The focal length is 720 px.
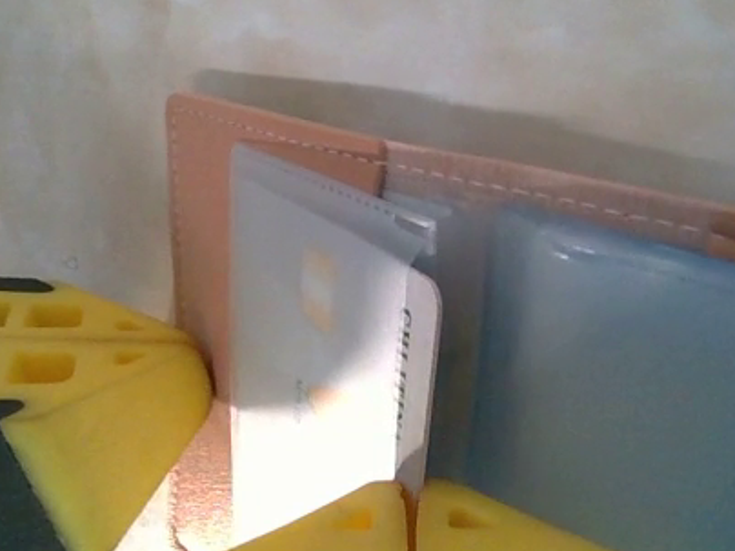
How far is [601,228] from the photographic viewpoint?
0.087 meters

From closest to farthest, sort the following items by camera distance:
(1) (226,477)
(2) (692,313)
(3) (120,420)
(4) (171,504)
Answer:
1. (2) (692,313)
2. (3) (120,420)
3. (1) (226,477)
4. (4) (171,504)

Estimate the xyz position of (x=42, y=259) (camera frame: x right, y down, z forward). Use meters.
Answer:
(-0.088, -0.005, 0.198)

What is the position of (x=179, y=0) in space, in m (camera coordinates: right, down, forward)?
(-0.037, -0.054, 0.141)

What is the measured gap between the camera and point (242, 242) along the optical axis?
128mm

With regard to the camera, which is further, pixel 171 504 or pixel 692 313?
pixel 171 504

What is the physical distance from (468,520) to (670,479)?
0.083ft

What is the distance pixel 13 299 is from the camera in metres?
0.144

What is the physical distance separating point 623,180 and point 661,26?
0.061 feet

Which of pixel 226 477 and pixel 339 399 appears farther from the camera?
pixel 226 477

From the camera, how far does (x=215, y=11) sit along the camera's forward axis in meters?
0.134

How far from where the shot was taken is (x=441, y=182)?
0.103 metres

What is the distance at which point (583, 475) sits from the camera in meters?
0.093

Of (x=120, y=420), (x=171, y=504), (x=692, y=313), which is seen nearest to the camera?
(x=692, y=313)

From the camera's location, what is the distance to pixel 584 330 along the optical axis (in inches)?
3.52

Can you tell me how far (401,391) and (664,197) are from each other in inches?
1.68

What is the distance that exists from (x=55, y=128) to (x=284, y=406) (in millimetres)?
105

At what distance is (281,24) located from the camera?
0.123 m

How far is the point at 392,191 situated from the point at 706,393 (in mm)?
53

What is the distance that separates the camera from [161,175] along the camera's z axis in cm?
15.5

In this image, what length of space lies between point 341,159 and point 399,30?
0.022 meters

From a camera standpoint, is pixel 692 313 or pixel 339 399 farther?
pixel 339 399

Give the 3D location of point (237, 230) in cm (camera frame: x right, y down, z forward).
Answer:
(-2.3, -0.8, 12.9)
